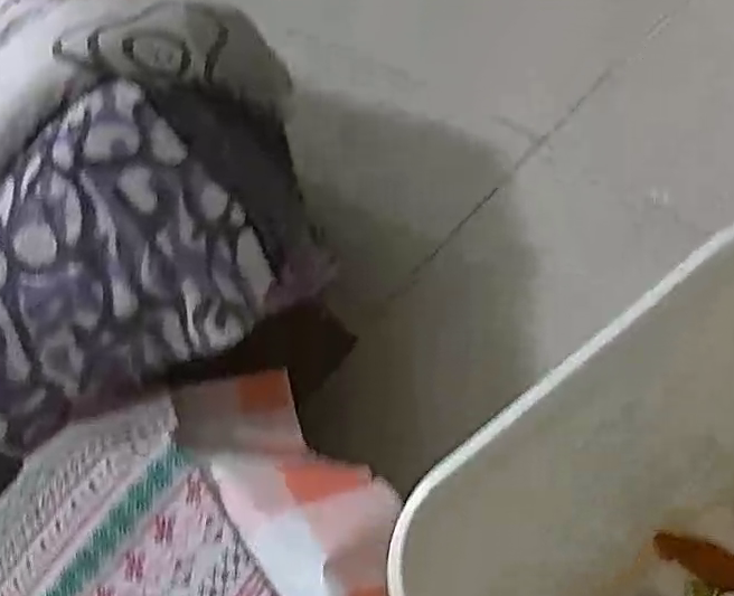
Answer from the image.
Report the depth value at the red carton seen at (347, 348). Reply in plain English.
I can't see the red carton here.
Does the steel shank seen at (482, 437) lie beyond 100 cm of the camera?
The camera can't see the steel shank from here.
